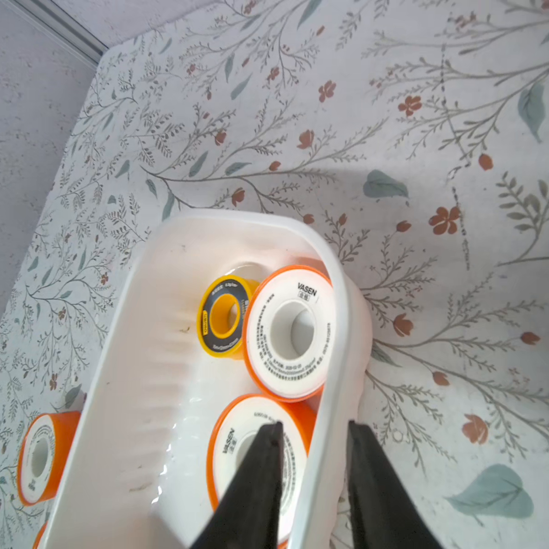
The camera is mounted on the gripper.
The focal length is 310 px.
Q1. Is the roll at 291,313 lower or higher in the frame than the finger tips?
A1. Higher

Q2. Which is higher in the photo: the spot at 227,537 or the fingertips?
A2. The fingertips

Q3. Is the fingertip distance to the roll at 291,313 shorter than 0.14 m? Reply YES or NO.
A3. YES

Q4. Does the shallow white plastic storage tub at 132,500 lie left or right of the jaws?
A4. Left

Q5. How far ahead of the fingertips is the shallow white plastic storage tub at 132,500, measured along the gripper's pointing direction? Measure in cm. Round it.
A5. Roughly 6 cm

